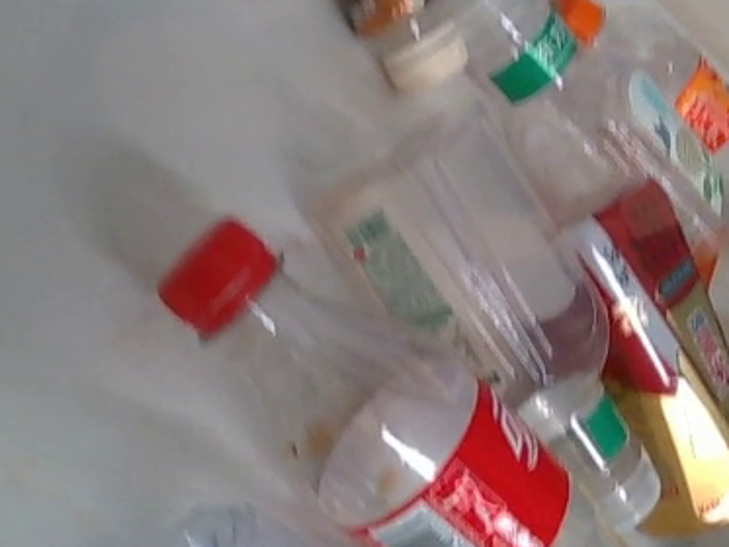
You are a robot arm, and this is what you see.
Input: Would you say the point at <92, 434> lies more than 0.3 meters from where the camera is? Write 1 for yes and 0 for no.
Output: 0
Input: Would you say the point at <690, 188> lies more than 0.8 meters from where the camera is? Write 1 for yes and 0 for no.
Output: 0
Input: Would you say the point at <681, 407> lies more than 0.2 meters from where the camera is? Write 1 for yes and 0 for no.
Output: 1
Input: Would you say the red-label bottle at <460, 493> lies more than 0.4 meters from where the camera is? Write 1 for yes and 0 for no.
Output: 0
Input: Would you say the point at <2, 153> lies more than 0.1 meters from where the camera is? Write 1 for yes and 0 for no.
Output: 1
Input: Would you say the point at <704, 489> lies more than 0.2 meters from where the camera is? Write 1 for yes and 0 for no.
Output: 1
